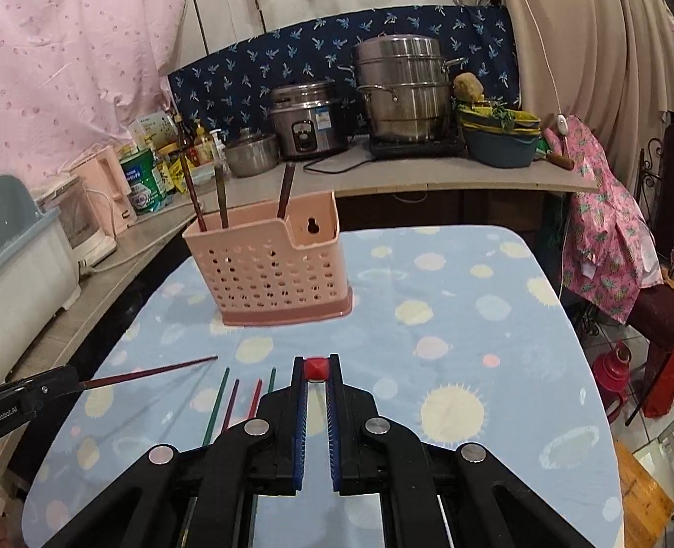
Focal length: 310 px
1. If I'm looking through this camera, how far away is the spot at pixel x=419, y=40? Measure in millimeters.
638 mm.
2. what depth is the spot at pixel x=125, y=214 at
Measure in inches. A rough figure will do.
28 in.
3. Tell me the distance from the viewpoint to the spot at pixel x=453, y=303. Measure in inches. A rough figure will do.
15 in.
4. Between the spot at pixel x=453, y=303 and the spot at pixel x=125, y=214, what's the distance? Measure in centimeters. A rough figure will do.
85 cm.
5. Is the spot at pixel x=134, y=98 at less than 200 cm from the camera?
Yes.
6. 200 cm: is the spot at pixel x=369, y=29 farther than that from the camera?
No.
